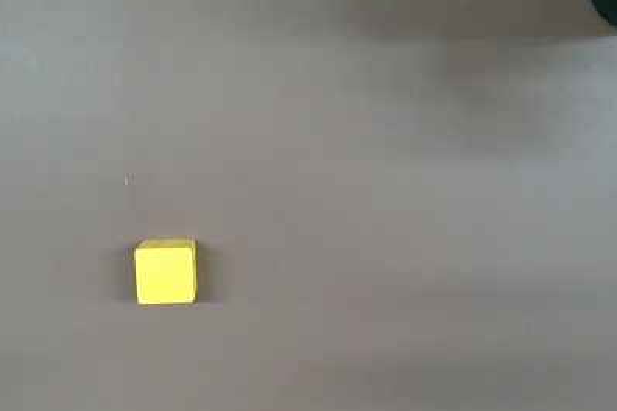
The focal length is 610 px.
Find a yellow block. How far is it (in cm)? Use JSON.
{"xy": [162, 262], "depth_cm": 51.5}
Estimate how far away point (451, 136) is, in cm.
54.9
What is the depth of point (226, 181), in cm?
55.2
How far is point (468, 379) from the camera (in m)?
0.605
